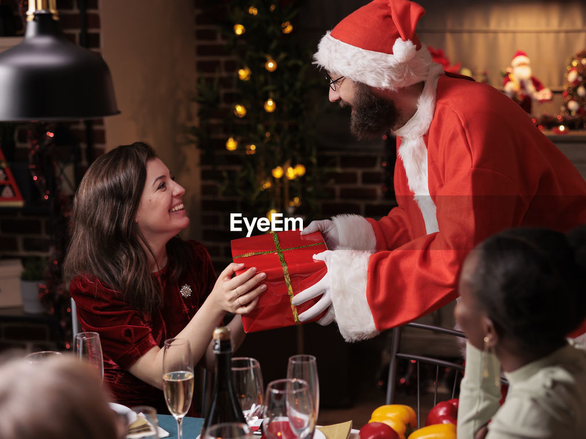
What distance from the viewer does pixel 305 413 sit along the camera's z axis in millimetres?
1053

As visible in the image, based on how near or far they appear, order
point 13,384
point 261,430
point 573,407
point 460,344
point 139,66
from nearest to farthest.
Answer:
point 13,384 < point 573,407 < point 261,430 < point 460,344 < point 139,66

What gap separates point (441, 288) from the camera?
4.80ft

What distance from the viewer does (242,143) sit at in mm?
3925

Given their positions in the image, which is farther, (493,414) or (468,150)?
(468,150)

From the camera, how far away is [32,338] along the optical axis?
3.26 meters

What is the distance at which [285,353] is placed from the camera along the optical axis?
10.5ft

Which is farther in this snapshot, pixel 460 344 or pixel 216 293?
pixel 460 344

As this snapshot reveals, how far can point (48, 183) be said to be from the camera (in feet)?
9.18

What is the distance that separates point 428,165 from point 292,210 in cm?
199

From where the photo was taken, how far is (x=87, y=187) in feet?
6.22

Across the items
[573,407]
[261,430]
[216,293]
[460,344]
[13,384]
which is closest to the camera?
[13,384]

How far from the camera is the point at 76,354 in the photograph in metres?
1.35

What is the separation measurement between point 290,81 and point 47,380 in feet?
9.77

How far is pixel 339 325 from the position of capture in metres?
1.53

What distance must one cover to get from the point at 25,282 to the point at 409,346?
1.92 meters

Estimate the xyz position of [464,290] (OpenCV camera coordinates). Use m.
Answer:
(0.23, 0.10, 0.95)

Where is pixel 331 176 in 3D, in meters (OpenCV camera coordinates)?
(0.21, -0.23, 3.89)

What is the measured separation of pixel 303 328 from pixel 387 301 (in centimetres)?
175

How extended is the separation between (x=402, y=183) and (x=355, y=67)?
0.33 meters

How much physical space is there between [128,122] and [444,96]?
190 cm

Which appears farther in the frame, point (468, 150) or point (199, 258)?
point (199, 258)

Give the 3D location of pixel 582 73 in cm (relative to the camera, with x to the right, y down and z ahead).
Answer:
(140, -71, 342)
